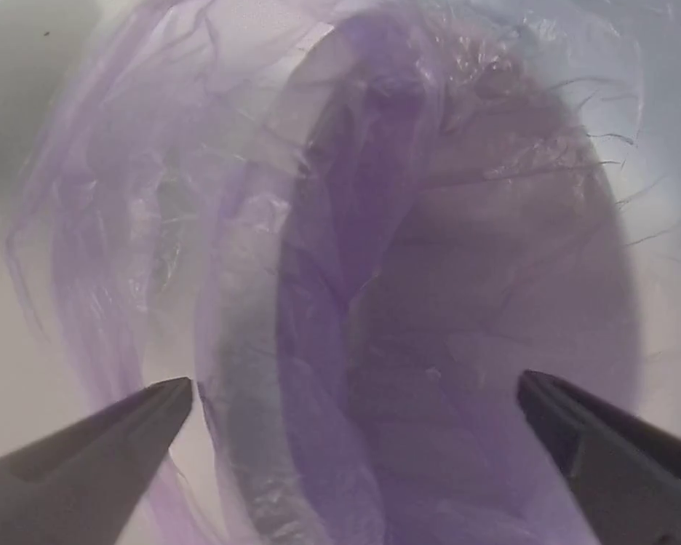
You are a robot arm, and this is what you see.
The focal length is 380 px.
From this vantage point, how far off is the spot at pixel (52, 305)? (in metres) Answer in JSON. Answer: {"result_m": 0.224}
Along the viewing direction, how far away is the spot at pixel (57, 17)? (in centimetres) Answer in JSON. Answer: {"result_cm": 22.4}
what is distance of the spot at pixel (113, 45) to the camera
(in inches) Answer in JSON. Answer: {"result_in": 9.5}
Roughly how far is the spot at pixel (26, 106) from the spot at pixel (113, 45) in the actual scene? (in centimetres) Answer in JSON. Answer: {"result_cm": 8.6}
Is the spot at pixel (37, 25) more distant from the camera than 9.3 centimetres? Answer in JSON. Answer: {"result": true}
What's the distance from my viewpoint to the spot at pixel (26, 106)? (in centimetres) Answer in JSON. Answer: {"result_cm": 21.4}
